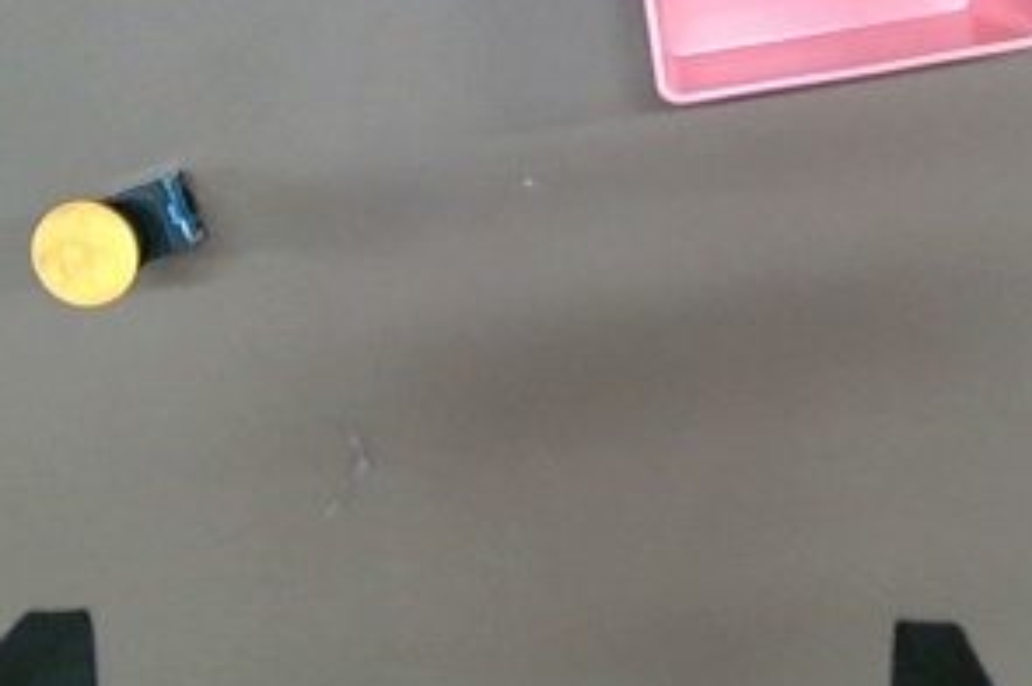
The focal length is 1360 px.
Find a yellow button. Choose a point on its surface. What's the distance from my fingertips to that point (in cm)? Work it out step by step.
Where the fingertips would meet: at (507, 656), depth ≈ 16.4 cm
Yellow button: at (85, 253), depth ≈ 48.5 cm
Ahead = object depth − fingertip depth = 48.5 − 16.4 = 32.1 cm
Right of the fingertips ≈ -17.2 cm
Down from the fingertips ≈ -2.7 cm
Distance = √(ahead² + right² + down²) = √(32.1² + (-17.2)² + (-2.7)²) = 36.5 cm
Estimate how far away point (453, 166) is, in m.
0.562
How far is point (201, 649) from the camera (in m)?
0.596
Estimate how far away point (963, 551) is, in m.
0.594
